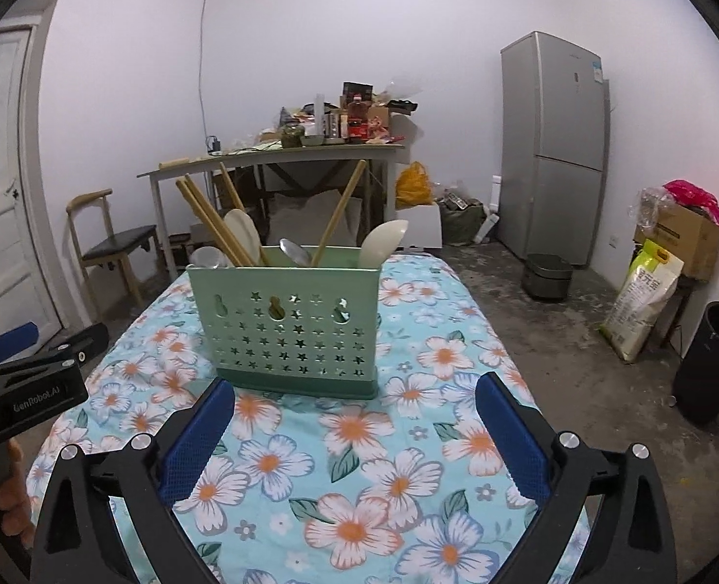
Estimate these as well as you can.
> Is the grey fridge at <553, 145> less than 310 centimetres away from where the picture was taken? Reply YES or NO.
YES
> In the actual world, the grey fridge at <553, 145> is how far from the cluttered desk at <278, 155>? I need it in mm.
approximately 1629 millimetres
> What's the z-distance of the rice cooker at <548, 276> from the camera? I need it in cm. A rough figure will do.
approximately 133 centimetres
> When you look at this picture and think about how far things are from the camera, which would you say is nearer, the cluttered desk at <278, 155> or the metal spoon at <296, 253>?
the metal spoon
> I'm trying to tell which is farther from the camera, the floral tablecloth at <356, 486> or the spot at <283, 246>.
the spot at <283, 246>
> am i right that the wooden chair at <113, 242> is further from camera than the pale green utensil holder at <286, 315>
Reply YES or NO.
YES
